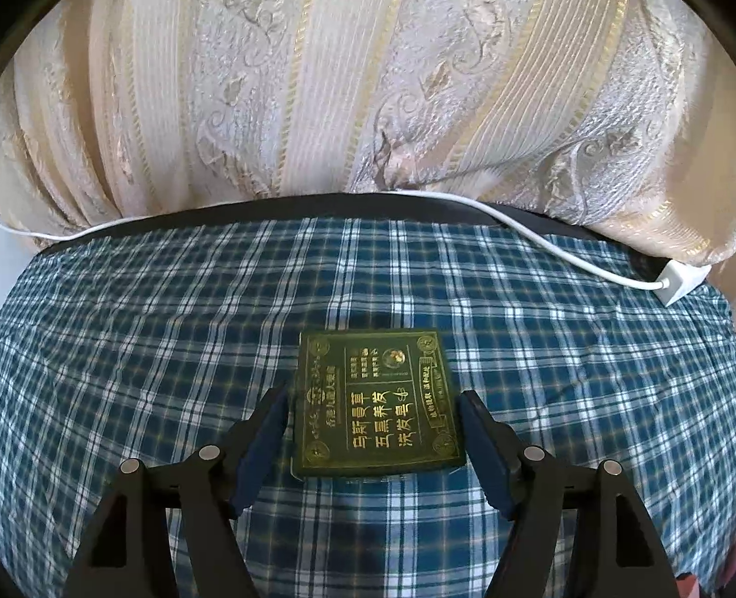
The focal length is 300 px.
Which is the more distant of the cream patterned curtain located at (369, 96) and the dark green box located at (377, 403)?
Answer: the cream patterned curtain
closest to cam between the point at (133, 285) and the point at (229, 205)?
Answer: the point at (133, 285)
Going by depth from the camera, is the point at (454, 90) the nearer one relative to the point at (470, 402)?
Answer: no
